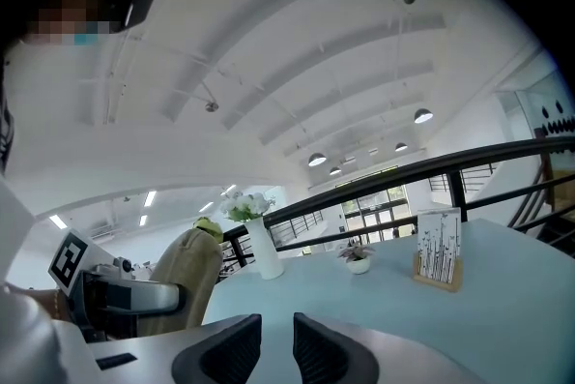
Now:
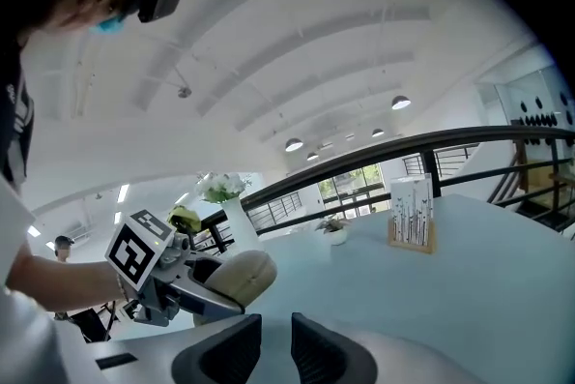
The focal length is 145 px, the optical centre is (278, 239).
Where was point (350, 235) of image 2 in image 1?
[373, 264]
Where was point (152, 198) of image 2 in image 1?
[177, 205]
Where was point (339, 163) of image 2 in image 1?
[363, 185]
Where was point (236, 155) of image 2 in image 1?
[260, 168]
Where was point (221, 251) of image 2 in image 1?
[241, 264]
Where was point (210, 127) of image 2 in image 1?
[236, 140]
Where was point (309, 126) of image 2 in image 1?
[332, 140]
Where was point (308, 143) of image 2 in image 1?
[331, 158]
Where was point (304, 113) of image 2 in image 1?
[327, 128]
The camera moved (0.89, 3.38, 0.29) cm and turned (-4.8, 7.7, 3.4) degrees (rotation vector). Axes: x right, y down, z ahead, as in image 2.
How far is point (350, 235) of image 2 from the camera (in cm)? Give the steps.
In image 1: (373, 264)
Lens distortion: too large to triangulate
Depth by eye ≈ 42.3 cm
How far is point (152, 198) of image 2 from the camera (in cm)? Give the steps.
In image 1: (177, 205)
Lens distortion: too large to triangulate
Depth by eye ≈ 353.0 cm
